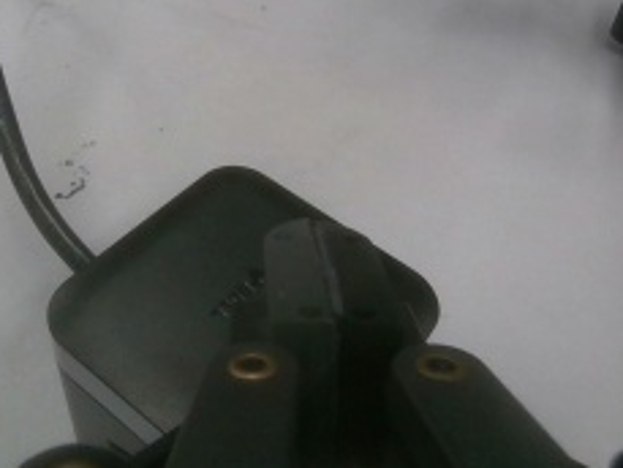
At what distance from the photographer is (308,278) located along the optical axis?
0.292 ft

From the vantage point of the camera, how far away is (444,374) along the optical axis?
73mm

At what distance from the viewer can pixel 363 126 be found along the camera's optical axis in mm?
255

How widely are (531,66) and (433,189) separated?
0.125 meters

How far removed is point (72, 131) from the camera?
0.702ft

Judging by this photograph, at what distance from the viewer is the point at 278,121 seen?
9.63 inches

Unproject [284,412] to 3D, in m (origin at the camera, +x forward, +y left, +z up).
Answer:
(0.064, 0.003, -0.019)

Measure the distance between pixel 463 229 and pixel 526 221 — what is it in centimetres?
2.9

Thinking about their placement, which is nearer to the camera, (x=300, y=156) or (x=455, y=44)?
(x=300, y=156)

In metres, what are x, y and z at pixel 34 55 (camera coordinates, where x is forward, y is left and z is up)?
(0.238, 0.116, 0.075)

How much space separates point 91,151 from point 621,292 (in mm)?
202

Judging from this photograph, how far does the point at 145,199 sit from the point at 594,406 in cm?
16.0

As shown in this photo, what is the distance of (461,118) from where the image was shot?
27.5 cm

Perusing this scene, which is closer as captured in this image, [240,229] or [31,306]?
[240,229]

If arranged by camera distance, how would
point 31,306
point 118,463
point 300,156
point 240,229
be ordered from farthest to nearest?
point 300,156, point 31,306, point 240,229, point 118,463

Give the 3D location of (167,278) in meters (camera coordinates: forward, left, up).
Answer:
(0.111, 0.028, -0.009)

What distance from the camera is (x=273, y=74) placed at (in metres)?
0.265

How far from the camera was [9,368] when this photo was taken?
152 mm

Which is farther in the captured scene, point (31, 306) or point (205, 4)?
point (205, 4)

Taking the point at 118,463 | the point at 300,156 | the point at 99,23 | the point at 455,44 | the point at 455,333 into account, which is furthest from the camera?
the point at 455,44

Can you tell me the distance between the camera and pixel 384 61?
29.2 cm

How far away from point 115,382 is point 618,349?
178 millimetres

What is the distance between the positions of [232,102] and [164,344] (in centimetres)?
16.2
